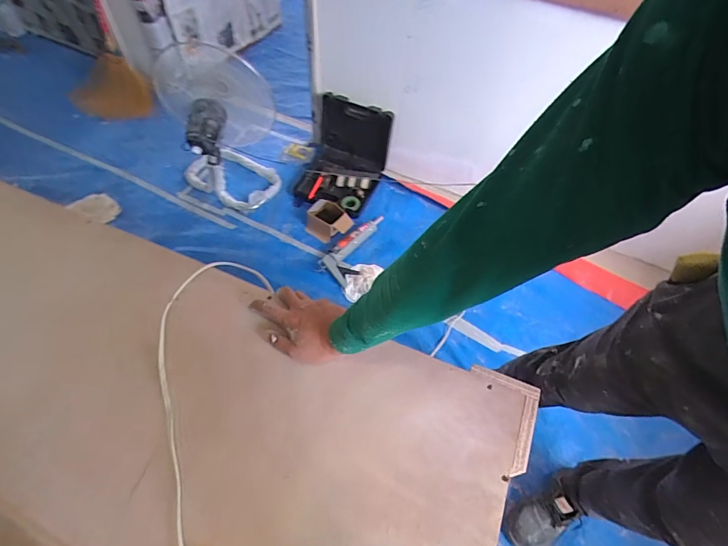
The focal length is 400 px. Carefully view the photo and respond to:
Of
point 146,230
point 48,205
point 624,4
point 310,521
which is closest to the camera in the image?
point 310,521

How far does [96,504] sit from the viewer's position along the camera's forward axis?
50.4 centimetres

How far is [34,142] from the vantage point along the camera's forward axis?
181.4cm

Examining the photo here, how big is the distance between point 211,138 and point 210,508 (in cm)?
132.9

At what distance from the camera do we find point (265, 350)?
62.4cm

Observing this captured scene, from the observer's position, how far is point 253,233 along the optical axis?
5.580ft

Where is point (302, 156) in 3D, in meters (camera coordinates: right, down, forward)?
(-0.308, -0.584, 2.023)

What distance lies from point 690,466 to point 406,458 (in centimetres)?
52.1

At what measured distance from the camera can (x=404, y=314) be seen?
0.455 meters

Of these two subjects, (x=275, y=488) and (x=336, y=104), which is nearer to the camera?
(x=275, y=488)

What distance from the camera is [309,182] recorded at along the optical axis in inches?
72.58

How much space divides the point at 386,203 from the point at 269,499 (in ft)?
4.824

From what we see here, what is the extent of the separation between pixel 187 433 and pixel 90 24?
2.581 m

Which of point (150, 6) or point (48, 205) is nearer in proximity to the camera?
point (48, 205)

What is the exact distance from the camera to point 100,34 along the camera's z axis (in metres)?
2.202

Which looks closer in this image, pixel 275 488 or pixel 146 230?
pixel 275 488

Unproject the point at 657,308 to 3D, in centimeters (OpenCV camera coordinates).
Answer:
(44.0, 5.4, 60.5)

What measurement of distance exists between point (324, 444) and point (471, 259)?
345mm

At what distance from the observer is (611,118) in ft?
0.796

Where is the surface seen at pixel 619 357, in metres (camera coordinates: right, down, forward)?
(0.417, 0.138, 0.660)

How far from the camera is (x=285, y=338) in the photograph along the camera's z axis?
0.611m

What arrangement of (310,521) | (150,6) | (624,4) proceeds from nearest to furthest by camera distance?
(310,521), (624,4), (150,6)

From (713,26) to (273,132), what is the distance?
2169 mm
